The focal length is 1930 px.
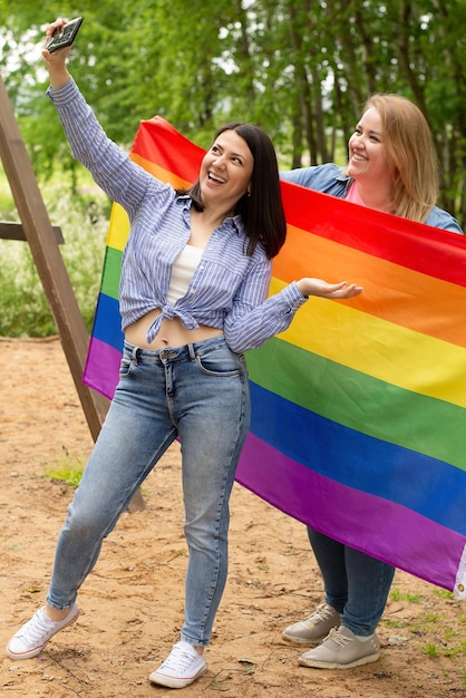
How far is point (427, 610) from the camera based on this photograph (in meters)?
8.51

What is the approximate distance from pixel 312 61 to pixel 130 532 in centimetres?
1218

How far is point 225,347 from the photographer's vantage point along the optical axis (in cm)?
605

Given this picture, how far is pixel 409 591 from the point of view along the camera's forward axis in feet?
29.3

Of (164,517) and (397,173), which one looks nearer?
(397,173)

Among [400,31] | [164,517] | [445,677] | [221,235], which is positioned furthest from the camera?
[400,31]

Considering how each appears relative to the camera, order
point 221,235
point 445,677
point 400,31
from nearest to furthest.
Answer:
point 221,235 < point 445,677 < point 400,31

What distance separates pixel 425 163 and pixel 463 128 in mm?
15863

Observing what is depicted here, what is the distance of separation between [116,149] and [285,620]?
2.64 meters

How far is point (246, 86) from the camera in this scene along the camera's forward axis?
74.2 ft

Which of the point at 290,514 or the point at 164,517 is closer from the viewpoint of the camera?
the point at 290,514

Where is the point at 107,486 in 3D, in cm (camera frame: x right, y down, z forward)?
(-39, 43, 604)

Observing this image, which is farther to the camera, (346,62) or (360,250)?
(346,62)

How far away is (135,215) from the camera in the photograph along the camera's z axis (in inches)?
248

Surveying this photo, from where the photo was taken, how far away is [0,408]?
44.3 feet

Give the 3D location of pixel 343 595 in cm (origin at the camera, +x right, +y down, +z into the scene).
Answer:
(43, 95, 743)

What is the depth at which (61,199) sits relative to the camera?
23755 mm

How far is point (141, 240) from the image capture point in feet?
20.0

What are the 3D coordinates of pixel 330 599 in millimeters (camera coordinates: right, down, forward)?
(378, 969, 7473)

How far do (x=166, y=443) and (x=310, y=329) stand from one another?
93 centimetres

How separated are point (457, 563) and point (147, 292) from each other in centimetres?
131

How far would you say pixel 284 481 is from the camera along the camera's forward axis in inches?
281

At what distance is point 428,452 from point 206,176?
116 cm
